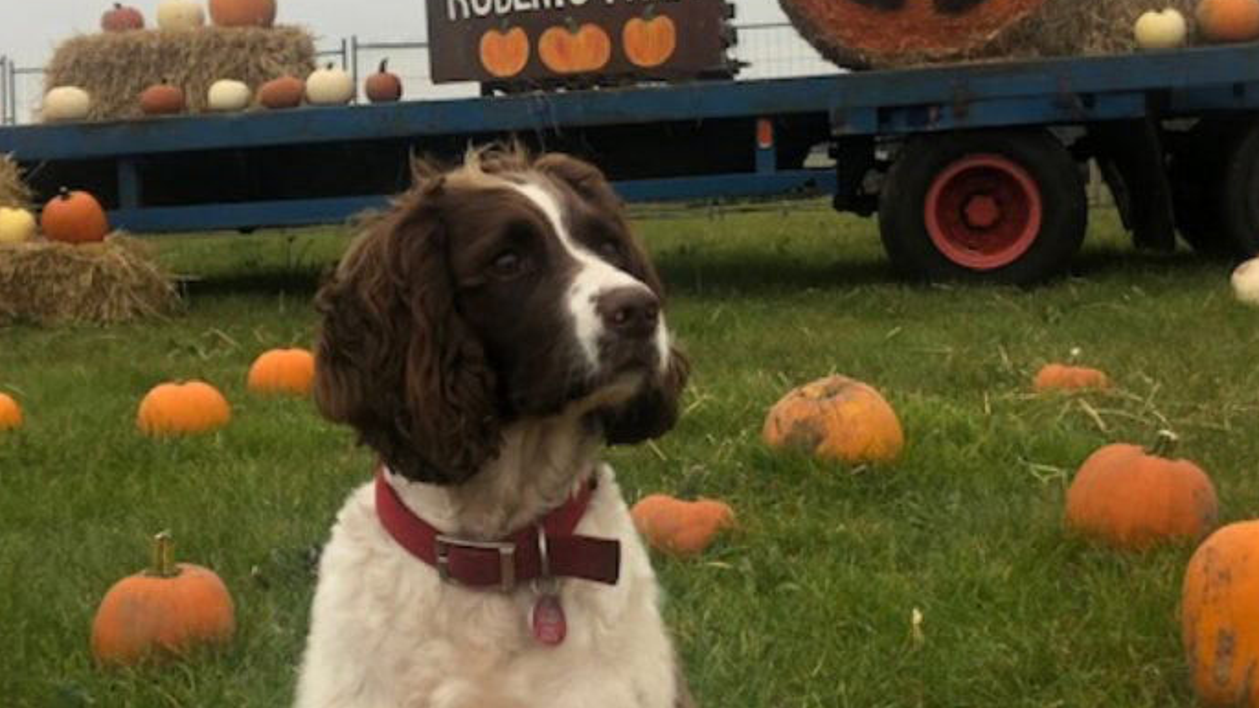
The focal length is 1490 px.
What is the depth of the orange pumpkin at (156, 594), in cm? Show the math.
Endpoints: (91, 620), (235, 620)
Actual size ≈ 31.5 cm
Apparent size = 235 − 91 = 144 px
Distance from the camera = focal length × actual size ÷ apparent size = 1490 × 31.5 ÷ 144 = 325.9 cm
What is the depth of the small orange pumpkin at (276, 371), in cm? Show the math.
Endpoints: (248, 371), (313, 371)
Actual size ≈ 29.0 cm
Apparent size = 313 − 248 = 65 px
Distance from the camera = focal length × actual size ÷ apparent size = 1490 × 29.0 ÷ 65 = 664.8 cm
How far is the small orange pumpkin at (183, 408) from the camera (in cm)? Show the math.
Endpoints: (135, 414), (230, 407)
Actual size ≈ 36.3 cm
Apparent size = √((230 − 135)² + (414 − 407)²) = 95 px
Distance from the camera = focal length × actual size ÷ apparent size = 1490 × 36.3 ÷ 95 = 569.3 cm
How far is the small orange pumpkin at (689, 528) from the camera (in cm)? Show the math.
Endpoints: (631, 513), (734, 522)
Actual size ≈ 27.9 cm
Apparent size = √((734 − 631)² + (522 − 513)²) = 103 px
Distance from the camera = focal length × actual size ÷ apparent size = 1490 × 27.9 ÷ 103 = 403.6 cm
